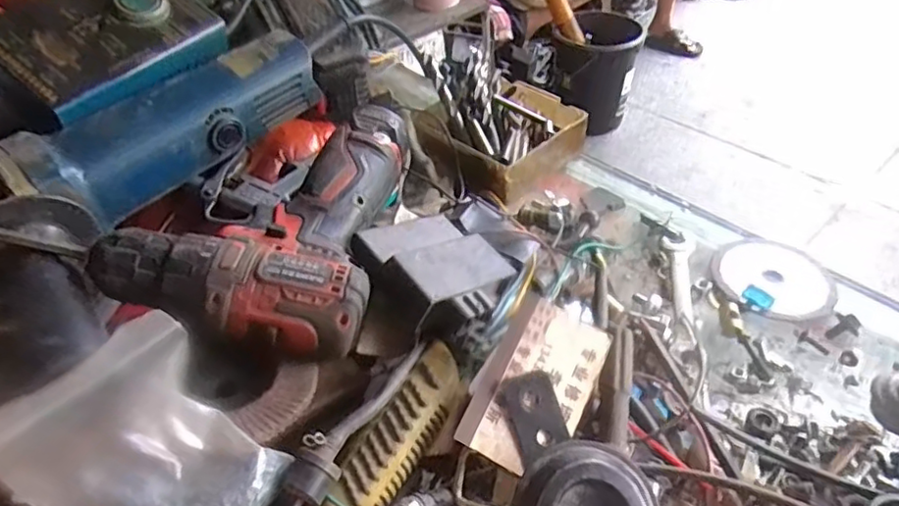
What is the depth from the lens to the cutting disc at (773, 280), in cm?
41.9
